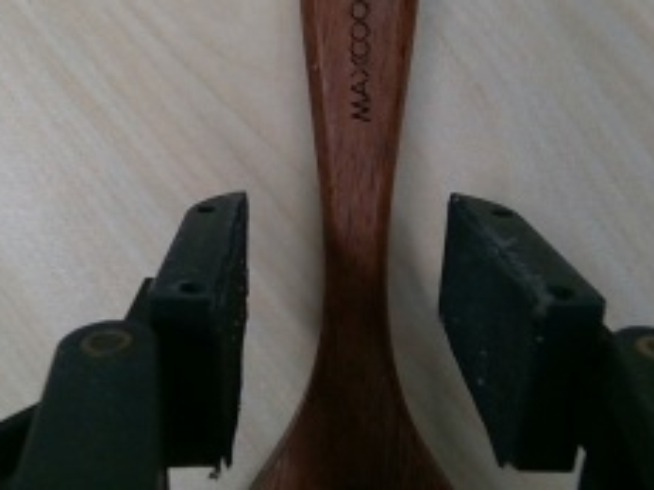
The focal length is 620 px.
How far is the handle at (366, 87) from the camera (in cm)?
12.0
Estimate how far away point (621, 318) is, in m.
0.125
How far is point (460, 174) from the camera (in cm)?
12.7
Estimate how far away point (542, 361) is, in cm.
7.0
